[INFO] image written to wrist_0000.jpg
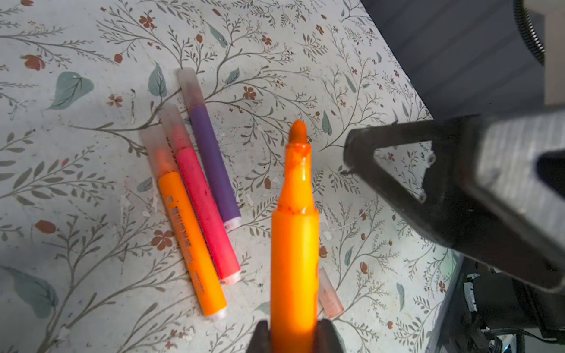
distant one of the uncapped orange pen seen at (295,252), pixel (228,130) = Pixel (228,130).
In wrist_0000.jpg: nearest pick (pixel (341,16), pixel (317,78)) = Pixel (317,78).
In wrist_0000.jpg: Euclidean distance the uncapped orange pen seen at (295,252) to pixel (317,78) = 340 mm.
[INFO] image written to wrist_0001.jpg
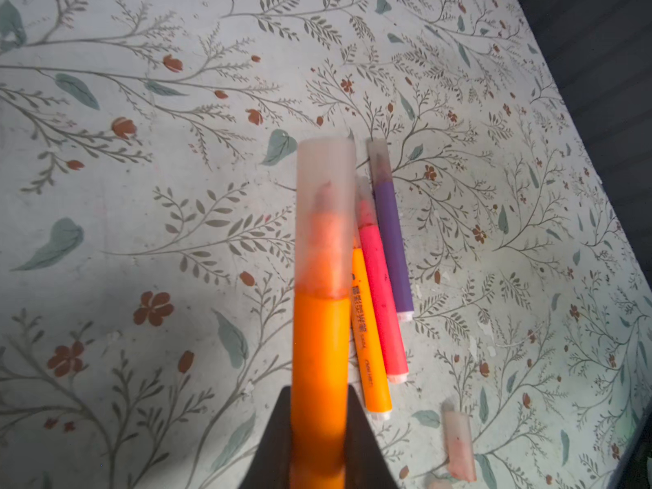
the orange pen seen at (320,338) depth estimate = 67 mm.
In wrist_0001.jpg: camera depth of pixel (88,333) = 118 mm.
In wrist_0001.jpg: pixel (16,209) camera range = 116 mm.
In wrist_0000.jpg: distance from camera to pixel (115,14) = 243 mm.
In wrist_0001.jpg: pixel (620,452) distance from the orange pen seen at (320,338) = 417 mm.
